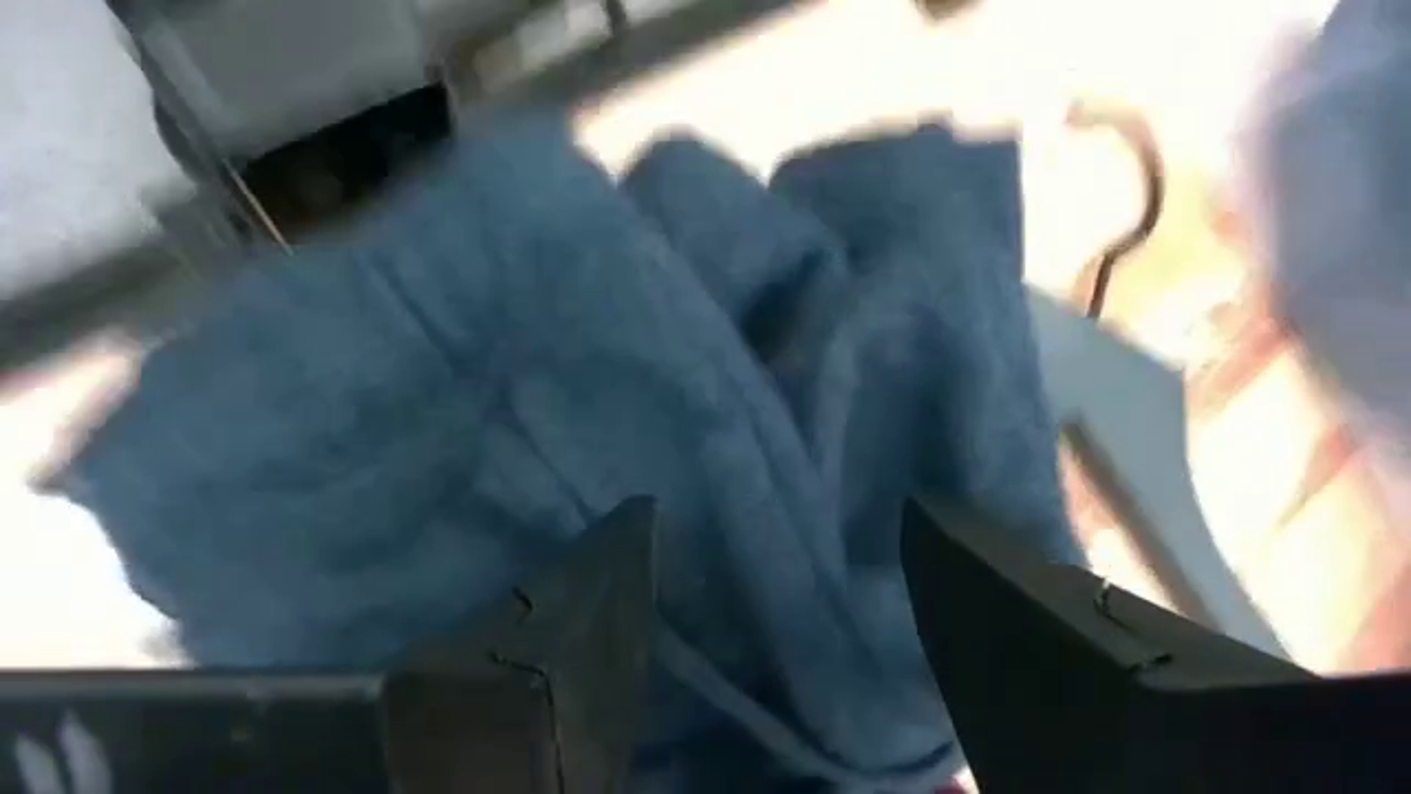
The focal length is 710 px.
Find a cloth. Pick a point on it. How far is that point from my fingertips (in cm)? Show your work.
Where the fingertips would meet: pixel (777, 522), depth: about 10.9 cm
Cloth: pixel (565, 342), depth: about 10.9 cm
Ahead = object depth - fingertip depth = 10.9 - 10.9 = 0.0 cm
Right of the fingertips: about -3.2 cm
Down from the fingertips: about -2.7 cm
Distance = sqrt(ahead^2 + right^2 + down^2) = sqrt(0.0^2 + (-3.2)^2 + (-2.7)^2) = 4.2 cm
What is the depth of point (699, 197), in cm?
13.9
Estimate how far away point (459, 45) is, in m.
0.175
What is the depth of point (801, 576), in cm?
9.5
